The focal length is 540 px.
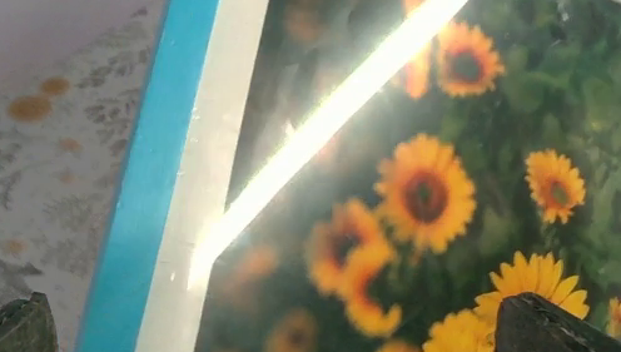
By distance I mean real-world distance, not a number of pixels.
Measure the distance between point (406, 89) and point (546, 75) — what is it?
0.101 m

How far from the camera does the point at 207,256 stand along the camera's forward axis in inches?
8.57

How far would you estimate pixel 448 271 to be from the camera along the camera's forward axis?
27.4 cm

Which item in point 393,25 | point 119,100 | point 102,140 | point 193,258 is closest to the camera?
point 193,258

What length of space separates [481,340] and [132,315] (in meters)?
0.170

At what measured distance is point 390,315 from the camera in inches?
10.11

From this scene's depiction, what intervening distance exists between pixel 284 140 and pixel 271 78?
0.093 ft

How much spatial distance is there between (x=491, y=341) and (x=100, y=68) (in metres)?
0.474

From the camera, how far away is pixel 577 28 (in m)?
0.334

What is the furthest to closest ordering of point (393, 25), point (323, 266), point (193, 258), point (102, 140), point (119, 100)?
point (119, 100) → point (102, 140) → point (393, 25) → point (323, 266) → point (193, 258)

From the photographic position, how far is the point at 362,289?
0.823ft

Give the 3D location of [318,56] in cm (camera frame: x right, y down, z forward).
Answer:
(0.3, -5.5, 25.0)

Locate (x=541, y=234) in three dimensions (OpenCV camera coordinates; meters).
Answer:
(0.122, 0.031, 0.303)

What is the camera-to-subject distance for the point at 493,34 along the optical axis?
30.2 centimetres

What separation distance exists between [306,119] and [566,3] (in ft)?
0.644

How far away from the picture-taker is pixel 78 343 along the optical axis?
191mm

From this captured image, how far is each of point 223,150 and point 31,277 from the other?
0.257m

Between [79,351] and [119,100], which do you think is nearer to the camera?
[79,351]

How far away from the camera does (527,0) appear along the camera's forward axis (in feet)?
1.040

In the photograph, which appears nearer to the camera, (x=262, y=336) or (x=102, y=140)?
(x=262, y=336)

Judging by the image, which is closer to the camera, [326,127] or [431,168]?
[326,127]

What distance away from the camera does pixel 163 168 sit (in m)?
0.211

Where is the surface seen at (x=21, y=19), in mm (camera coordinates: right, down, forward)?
(-280, -151, 490)
